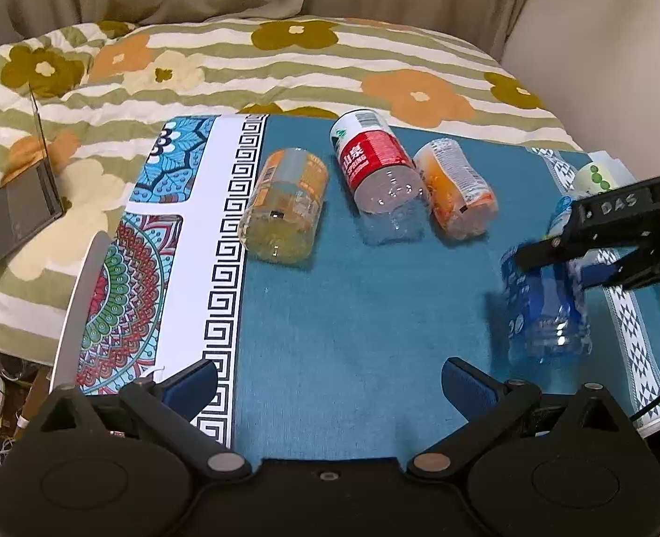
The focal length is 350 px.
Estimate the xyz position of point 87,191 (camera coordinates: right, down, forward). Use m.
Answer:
(-0.455, -0.149, 0.532)

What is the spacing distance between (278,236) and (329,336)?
0.270ft

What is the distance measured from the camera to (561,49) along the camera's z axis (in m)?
0.834

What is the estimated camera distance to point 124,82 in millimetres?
737

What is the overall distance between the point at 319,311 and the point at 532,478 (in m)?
0.223

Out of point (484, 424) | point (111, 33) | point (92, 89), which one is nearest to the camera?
point (484, 424)

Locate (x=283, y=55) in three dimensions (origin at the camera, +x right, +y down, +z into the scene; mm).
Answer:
(-124, -578, 819)

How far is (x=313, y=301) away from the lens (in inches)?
10.65

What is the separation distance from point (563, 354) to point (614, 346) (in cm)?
17.5

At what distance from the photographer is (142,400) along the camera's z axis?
81 mm

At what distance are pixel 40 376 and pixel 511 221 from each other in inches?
25.68

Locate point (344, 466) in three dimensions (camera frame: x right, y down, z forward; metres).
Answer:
(0.003, 0.038, 0.060)

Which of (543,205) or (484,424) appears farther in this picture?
(543,205)

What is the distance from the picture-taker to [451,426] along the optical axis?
0.228 meters

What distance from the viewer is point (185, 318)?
0.250 meters

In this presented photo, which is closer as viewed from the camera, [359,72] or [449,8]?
[359,72]

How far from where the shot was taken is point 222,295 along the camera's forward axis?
263mm

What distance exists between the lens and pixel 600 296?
305 millimetres

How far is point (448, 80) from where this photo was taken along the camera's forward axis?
84.5cm

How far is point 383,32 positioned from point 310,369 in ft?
3.667

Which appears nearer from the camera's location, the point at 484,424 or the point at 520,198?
the point at 484,424

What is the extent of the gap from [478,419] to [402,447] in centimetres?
17.0

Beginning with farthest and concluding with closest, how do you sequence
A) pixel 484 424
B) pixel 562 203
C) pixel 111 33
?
pixel 111 33 → pixel 562 203 → pixel 484 424
